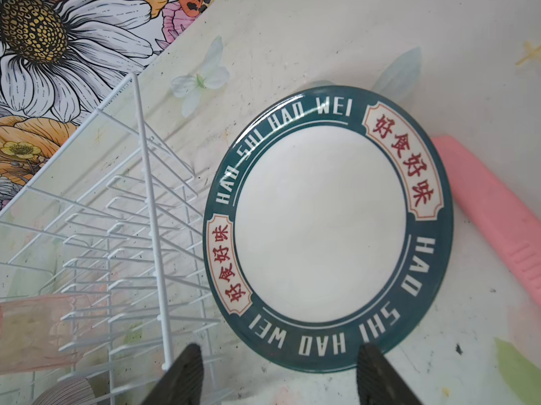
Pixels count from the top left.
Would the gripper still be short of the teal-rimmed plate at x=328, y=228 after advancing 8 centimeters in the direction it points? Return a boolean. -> true
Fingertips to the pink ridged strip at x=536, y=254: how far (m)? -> About 0.166 meters.
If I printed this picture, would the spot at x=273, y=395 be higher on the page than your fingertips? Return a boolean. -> False.
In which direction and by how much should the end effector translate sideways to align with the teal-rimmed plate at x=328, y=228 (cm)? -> Just about 4.3 centimeters right.
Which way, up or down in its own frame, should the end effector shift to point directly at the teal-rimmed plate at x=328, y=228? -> Move down.
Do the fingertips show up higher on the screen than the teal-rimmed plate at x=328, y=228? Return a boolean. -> False.
